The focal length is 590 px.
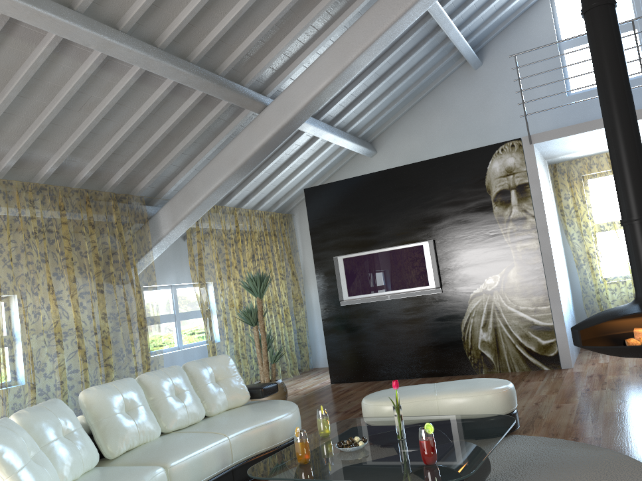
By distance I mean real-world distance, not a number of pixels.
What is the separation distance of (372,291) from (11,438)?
5.21 metres

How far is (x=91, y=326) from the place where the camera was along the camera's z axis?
10.4 metres

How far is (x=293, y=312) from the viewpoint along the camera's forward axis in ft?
54.4

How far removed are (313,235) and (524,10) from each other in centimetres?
434

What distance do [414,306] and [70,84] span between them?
4471mm

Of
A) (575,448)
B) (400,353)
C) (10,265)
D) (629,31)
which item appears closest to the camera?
(575,448)

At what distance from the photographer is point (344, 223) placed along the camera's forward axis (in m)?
7.62

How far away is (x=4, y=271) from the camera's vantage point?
9620 mm

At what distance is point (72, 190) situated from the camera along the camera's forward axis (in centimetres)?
1052

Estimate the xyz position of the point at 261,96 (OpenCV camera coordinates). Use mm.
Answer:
(-641, -1563, 6398)

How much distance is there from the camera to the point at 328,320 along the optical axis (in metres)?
7.70

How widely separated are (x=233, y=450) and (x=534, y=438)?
1982 millimetres

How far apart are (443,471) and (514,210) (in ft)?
15.1

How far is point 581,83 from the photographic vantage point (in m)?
8.04

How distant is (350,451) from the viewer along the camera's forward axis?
3119mm

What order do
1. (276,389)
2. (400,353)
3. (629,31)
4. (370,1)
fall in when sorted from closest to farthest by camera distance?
1. (276,389)
2. (370,1)
3. (400,353)
4. (629,31)

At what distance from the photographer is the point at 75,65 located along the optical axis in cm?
477

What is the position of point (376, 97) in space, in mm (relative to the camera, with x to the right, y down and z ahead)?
(764, -1987, 8165)

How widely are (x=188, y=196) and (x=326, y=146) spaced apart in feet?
8.43

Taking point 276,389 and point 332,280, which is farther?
point 332,280

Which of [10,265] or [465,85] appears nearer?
[465,85]

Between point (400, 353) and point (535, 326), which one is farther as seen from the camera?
point (400, 353)

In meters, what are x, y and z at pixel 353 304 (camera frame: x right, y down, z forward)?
(0.42, 0.81, 7.50)
